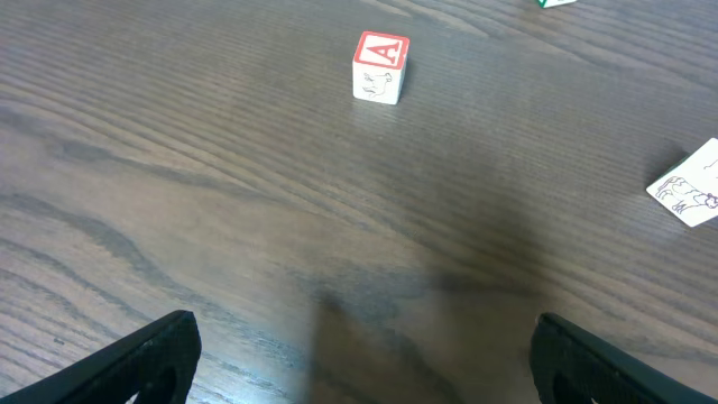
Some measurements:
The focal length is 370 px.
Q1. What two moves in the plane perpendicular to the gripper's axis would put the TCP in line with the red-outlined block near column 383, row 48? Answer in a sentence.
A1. Aligning the claw with the red-outlined block near column 383, row 48 in the gripper frame takes 1.3 cm right and 5.9 cm up.

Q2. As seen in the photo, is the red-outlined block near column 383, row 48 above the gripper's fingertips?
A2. Yes.

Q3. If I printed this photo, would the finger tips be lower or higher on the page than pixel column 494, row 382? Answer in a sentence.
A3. The finger tips are higher in the photo.

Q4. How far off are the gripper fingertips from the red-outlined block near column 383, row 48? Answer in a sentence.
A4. The red-outlined block near column 383, row 48 is located 18.3 cm from the end effector's fingertips.

